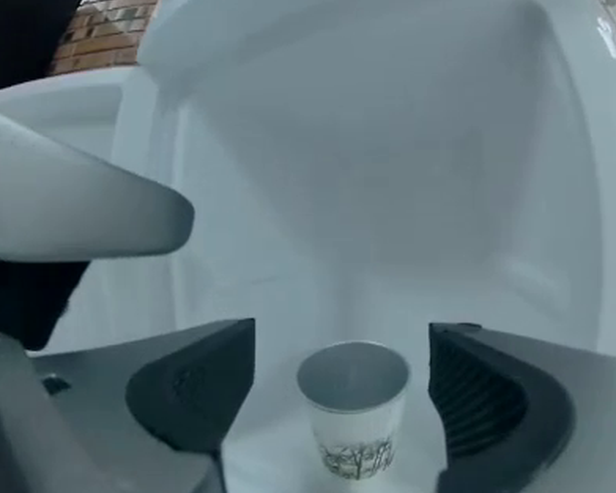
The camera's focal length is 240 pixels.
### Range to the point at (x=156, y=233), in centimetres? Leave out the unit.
8.1

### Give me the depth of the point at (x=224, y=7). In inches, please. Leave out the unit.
4.0

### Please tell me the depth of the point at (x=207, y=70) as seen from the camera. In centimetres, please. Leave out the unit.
14.5

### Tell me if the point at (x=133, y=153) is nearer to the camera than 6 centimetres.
No

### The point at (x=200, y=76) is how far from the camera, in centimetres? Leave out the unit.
14.7

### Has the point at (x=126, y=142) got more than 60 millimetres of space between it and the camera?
Yes

